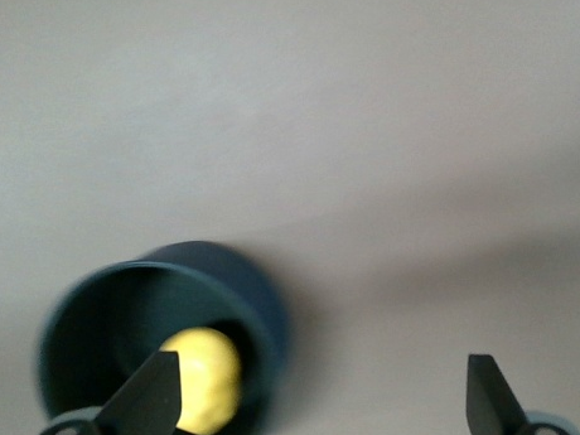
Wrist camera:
**Work out how far the yellow potato seen at 208,354 is from the camera's viewpoint.**
14.3 in

**Is the yellow potato seen at 208,354 left or right of the gripper, and by how much?**
Left by 4.0 in

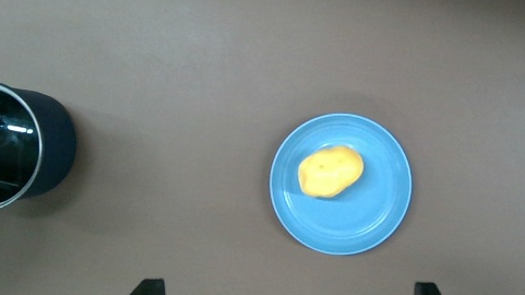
**Work out how far the yellow potato seen at 330,170 is from the camera's viewpoint.**
22.3 in

**Is the yellow potato seen at 330,170 left or right of the gripper, and by how much?**
Right by 1.0 in

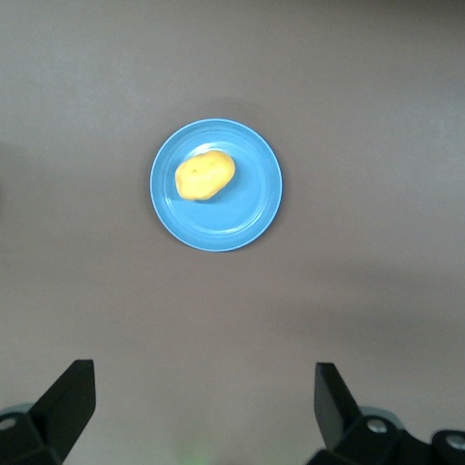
**Work out how far the yellow potato seen at 203,173 is from the camera's viewpoint.**
21.0 in

**Is the yellow potato seen at 203,173 left or right of the gripper, and by how much?**
Left by 1.1 in

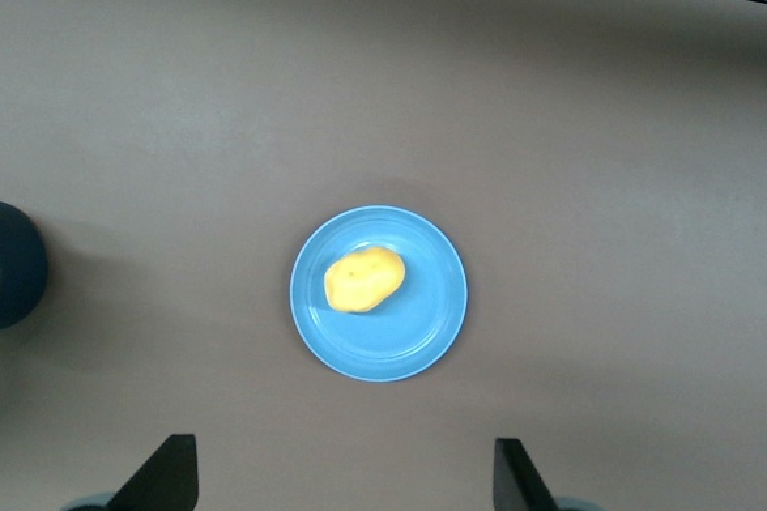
**Work out how far the plate seen at 384,344 is from the camera's viewpoint.**
23.2 in

**Is the plate seen at 384,344 left or right of the gripper, and by how much?**
Right by 0.6 in

